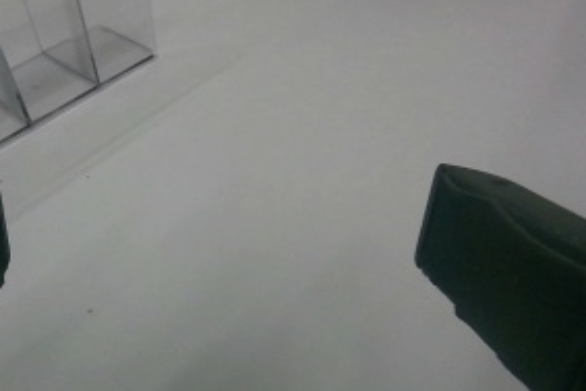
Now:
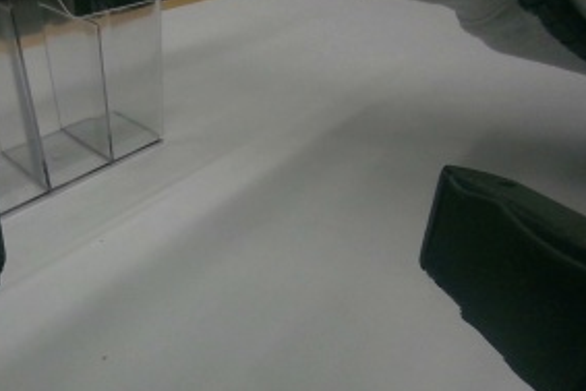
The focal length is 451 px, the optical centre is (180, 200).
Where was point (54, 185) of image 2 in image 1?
[35, 117]
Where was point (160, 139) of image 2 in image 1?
[153, 55]
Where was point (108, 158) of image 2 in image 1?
[94, 81]
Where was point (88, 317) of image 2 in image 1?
[73, 265]
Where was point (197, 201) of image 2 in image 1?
[195, 127]
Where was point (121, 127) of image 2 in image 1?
[107, 45]
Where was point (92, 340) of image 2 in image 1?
[77, 290]
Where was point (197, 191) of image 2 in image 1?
[195, 115]
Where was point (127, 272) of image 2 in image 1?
[115, 212]
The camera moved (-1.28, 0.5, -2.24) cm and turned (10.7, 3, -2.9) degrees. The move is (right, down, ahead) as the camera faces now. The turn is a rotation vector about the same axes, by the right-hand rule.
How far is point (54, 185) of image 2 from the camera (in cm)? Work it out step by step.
Same point in image 1: (35, 117)
Lens distortion: small
Without the rotation = (35, 117) rotated by (-10.7, -3, 2.9) degrees = (14, 194)
Parallax in x = 14 - 54 = -40 px
Pixels from centre = 14 - 180 = -166 px
Depth = (focal length * move right - pixels from centre * move ahead) / parallax = (451 * (-1.28) - (-166) * (-2.24)) / (-40) = (-577.28 - 371.84) / (-40) = -949.12 / (-40) = 23.7 cm
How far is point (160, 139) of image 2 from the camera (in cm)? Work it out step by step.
Same point in image 1: (153, 55)
Lens distortion: small
Without the rotation = (153, 55) rotated by (-10.7, -3, 2.9) degrees = (136, 142)
Parallax in x = 136 - 160 = -24 px
Pixels from centre = 136 - 180 = -44 px
Depth = (focal length * move right - pixels from centre * move ahead) / parallax = (451 * (-1.28) - (-44) * (-2.24)) / (-24) = (-577.28 - 98.56) / (-24) = -675.84 / (-24) = 28.2 cm
